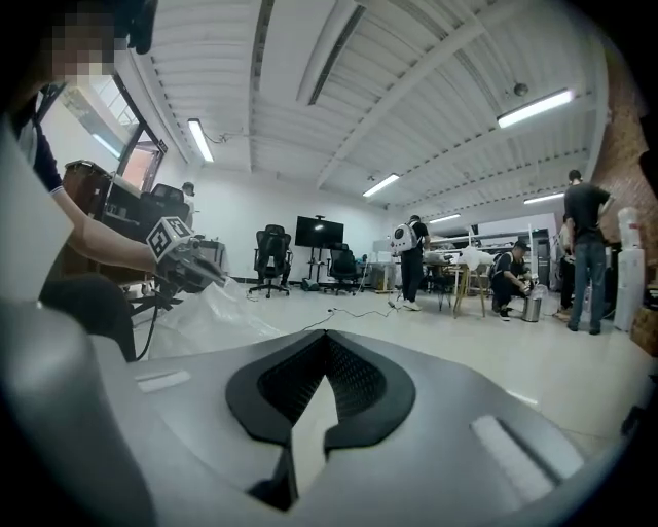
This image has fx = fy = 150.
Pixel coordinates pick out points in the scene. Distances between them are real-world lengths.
Measured point to point, the point at (367, 258) and the point at (418, 234) are 6.6 feet apart.
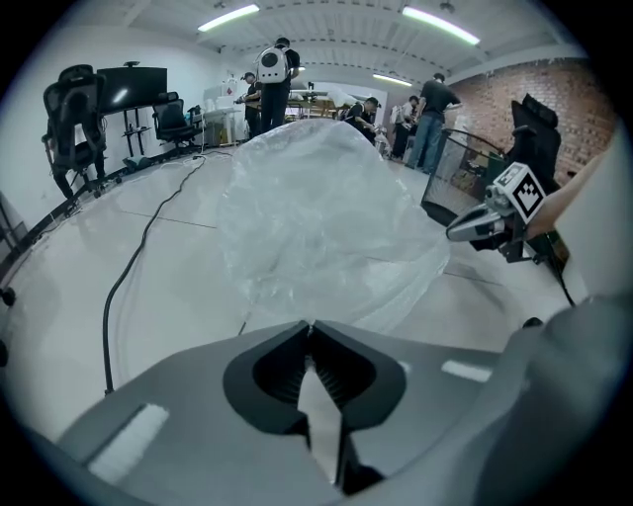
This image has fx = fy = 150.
Measured point to point, the point at (196, 169) and the point at (206, 213) are 2.4 feet apart.
